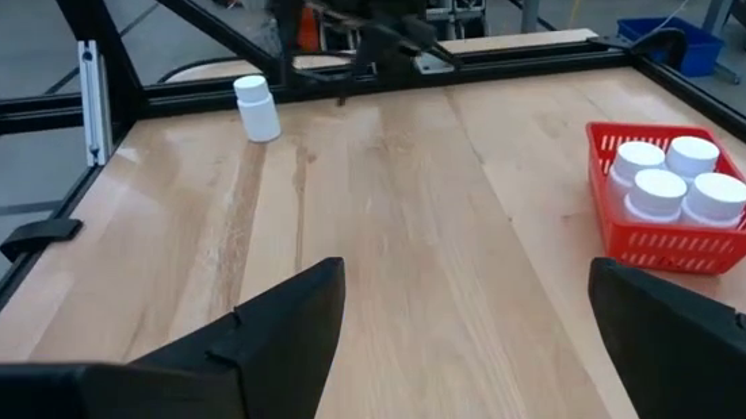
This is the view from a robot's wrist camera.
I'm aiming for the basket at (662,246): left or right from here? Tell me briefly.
I'd say right.
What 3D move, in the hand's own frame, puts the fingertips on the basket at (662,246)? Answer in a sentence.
Move the gripper 17.0 cm to the right, 9.3 cm down and 19.9 cm forward.
